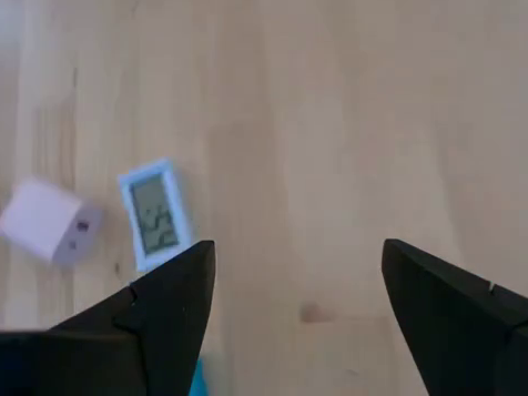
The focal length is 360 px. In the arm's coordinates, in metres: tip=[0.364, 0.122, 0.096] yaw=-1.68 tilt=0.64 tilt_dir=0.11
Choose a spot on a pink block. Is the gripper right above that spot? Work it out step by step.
Pink block: pixel (47, 222)
Going straight down, the gripper lands at: (316, 275)
Offset right in the image ≈ -0.154 m
Offset up in the image ≈ 0.028 m
Image right, in the arm's axes = (cos(yaw), sin(yaw)) = (cos(-1.68), sin(-1.68)) = (-0.109, -0.994)
Image up, in the arm's axes = (-sin(yaw), cos(yaw)) = (0.994, -0.109)
Move = offset right · image right + offset up · image up = -0.154 · (-0.109, -0.994) + 0.028 · (0.994, -0.109) = (0.045, 0.150) m
New position = tip + move = (0.364, 0.122) + (0.045, 0.150) = (0.409, 0.272) m
Distance to move = √(0.045² + 0.150²) = 0.157 m
Lined up (within 0.02 m)? 0.157 ≥ 0.02, so no
